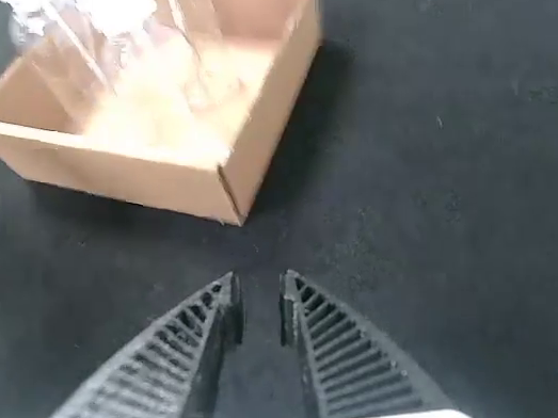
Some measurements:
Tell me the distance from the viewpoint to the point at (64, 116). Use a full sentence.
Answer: From the lens, the point at (64, 116) is about 31.3 centimetres away.
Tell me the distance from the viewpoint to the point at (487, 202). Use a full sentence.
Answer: From the lens, the point at (487, 202) is about 23.5 centimetres away.
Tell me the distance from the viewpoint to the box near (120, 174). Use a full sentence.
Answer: From the lens, the box near (120, 174) is about 24.5 centimetres away.
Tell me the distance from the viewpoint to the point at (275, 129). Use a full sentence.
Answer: From the lens, the point at (275, 129) is about 26.6 centimetres away.
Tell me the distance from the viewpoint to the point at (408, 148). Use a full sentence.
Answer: From the lens, the point at (408, 148) is about 25.7 centimetres away.
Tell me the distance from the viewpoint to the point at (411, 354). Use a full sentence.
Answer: From the lens, the point at (411, 354) is about 20.6 centimetres away.
